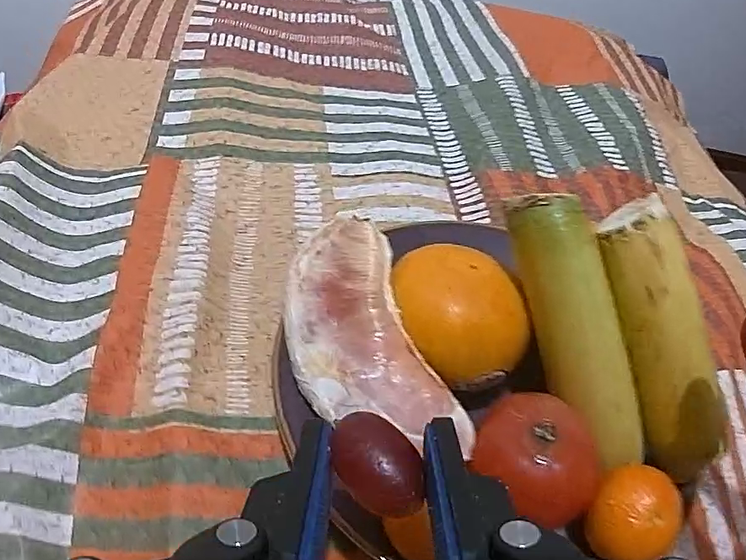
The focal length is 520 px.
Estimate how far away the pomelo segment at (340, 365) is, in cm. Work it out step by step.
Physical size ≈ 4.3 cm
Edges: (298, 385), (407, 335)
Apparent size = sqrt((407 - 298)^2 + (385 - 335)^2) = 120 px
Distance from the camera = focal length * physical size / apparent size = 520 * 4.3 / 120 = 18.6 cm
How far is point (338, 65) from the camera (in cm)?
40.9
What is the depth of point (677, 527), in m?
0.15
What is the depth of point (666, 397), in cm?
17.3
